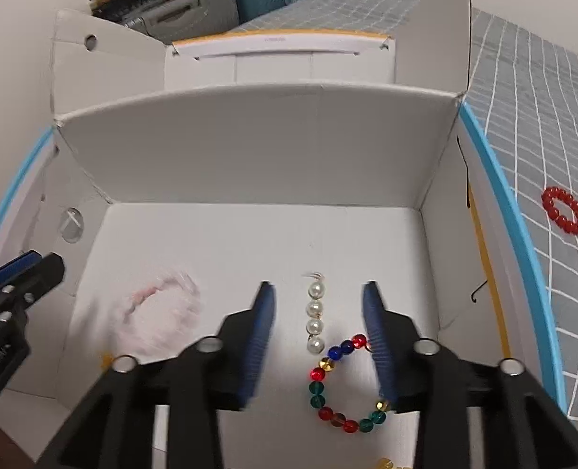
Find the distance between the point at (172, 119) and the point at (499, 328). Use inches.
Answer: 9.6
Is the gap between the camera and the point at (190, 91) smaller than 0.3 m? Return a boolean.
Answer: True
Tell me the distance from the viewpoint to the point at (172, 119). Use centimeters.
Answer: 19.1
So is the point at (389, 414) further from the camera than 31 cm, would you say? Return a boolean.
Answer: False
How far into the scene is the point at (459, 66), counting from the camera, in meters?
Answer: 0.151
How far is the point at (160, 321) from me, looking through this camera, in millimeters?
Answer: 214
